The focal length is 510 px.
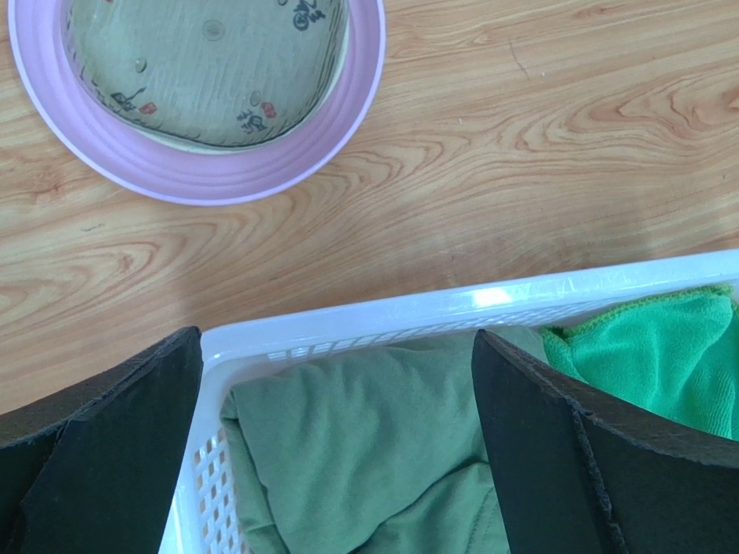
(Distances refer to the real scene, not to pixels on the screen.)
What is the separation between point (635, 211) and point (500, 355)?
275mm

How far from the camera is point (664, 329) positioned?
293mm

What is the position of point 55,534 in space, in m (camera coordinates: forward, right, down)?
(0.069, -0.045, 0.037)

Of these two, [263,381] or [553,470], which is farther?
[263,381]

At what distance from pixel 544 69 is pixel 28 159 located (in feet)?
1.06

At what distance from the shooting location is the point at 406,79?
1.051 feet

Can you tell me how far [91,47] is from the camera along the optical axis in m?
0.26

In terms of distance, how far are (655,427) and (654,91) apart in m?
0.34

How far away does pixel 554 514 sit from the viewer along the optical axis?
9.4 centimetres

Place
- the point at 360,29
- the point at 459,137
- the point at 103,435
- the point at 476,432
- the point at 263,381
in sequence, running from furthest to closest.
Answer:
the point at 459,137 → the point at 360,29 → the point at 476,432 → the point at 263,381 → the point at 103,435

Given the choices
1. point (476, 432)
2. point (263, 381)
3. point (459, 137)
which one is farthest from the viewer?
point (459, 137)

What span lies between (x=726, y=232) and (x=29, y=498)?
0.42m

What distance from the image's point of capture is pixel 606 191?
0.34 meters

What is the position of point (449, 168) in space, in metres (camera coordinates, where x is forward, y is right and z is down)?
(0.325, 0.050, -0.068)

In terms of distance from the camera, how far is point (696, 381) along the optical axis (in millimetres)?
300

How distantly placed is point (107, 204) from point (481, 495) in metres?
0.26

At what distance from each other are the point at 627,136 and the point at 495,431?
293 mm

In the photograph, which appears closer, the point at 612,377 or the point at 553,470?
the point at 553,470

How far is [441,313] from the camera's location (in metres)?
0.21

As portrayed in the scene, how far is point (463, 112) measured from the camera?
0.33 metres

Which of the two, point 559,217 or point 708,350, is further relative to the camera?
point 559,217

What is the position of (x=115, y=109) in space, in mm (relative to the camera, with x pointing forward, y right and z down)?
(262, -136, -89)

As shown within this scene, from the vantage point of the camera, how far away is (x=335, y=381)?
24.0cm
